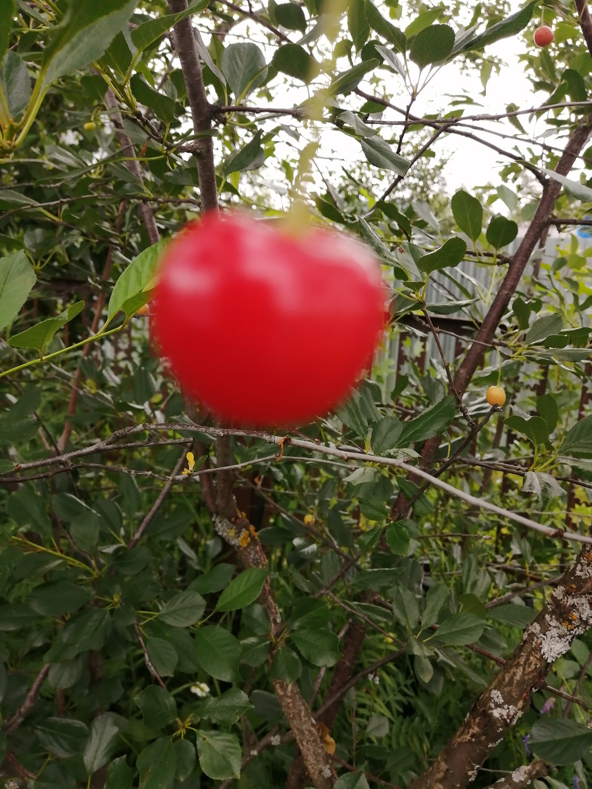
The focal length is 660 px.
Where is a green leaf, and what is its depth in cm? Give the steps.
Position in the image: (135, 277)
Edge pixels: (103, 328), (163, 240)
Size in the image = sqrt((163 - 103)**2 + (328 - 240)**2) = 107 px
True size ~ 4.2 cm
Depth = focal length * true size / size in the image = 660 * 4.2 / 107 = 25.9 cm
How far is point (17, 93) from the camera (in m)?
0.304
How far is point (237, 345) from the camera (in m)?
0.162
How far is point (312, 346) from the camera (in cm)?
16.2
